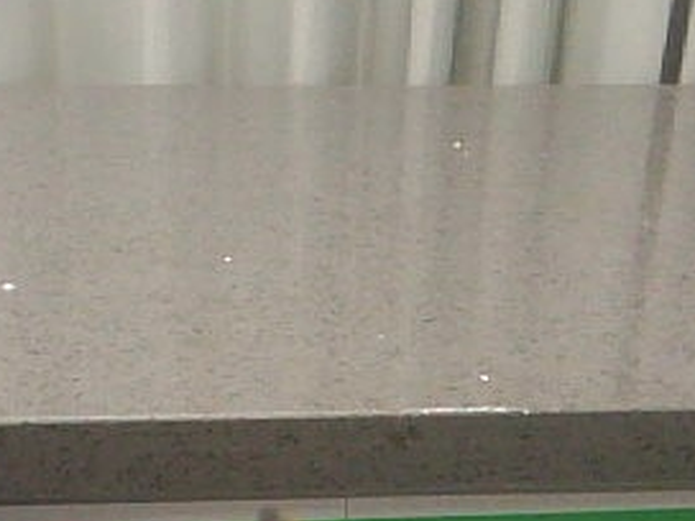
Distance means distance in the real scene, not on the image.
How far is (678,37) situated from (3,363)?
2.801 ft

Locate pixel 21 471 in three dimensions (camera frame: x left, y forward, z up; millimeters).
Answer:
(141, 531, -91)

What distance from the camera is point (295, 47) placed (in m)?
1.156

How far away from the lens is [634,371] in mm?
599

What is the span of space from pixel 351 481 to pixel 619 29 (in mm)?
760

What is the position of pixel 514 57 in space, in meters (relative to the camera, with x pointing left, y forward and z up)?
(-0.155, 1.206, 0.189)

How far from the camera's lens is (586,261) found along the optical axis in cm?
74.1

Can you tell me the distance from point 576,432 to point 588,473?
0.023 m

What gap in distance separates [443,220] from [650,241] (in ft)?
0.411

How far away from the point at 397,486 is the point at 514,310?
143 millimetres

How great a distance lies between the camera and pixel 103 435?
531mm

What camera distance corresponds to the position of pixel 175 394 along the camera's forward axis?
0.553 meters

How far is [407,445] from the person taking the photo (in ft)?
1.818

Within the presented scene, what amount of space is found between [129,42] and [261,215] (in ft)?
1.347

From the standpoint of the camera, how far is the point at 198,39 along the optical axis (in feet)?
3.783

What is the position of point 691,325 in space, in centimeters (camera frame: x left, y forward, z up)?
(-17.5, 65.6, -3.4)

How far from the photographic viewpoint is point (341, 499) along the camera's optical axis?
0.559 m

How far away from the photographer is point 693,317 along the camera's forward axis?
668 millimetres
